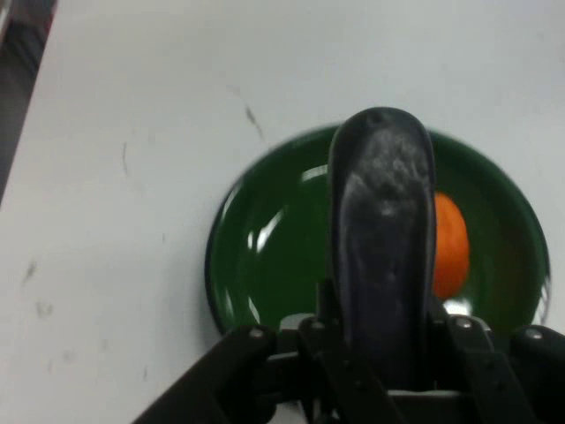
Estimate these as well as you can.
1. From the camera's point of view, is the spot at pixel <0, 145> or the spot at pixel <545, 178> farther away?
spot at pixel <0, 145>
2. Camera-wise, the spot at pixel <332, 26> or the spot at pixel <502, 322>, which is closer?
spot at pixel <502, 322>
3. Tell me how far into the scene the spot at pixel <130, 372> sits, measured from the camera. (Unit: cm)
36.2
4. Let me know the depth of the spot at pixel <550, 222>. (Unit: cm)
38.7
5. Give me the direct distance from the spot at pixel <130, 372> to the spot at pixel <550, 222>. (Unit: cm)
31.2
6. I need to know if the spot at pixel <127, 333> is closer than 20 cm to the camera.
no
